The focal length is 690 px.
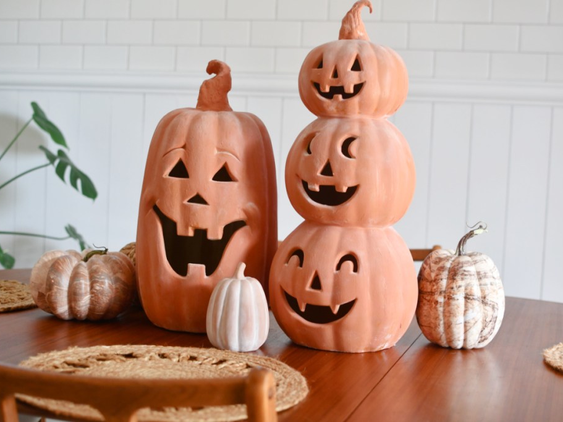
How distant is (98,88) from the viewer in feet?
8.93

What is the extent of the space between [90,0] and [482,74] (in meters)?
1.53

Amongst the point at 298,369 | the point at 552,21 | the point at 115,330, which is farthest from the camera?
the point at 552,21

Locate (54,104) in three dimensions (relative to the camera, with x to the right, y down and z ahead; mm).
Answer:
(-914, -427, 2776)

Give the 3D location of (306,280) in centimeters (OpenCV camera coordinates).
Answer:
(4, 11, 108)

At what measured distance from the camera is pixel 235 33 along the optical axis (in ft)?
8.55

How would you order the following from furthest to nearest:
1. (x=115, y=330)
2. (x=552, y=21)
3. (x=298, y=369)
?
(x=552, y=21) → (x=115, y=330) → (x=298, y=369)

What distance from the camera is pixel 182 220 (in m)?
1.17

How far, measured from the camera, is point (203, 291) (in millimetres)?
1166

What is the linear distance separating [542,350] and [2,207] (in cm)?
231

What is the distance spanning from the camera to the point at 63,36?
2745 millimetres

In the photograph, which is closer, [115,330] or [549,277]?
[115,330]

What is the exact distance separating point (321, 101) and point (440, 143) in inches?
57.8

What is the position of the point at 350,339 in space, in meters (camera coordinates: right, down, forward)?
(0.11, 0.20, 1.08)

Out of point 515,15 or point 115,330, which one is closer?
point 115,330

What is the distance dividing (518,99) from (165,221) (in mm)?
1654

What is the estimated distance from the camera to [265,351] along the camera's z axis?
3.55 feet

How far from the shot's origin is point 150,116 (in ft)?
8.83

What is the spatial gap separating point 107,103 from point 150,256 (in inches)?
66.1

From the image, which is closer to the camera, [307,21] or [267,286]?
[267,286]

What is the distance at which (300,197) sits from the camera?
1120 millimetres

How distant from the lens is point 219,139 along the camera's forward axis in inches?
46.4

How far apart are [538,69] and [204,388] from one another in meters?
2.16
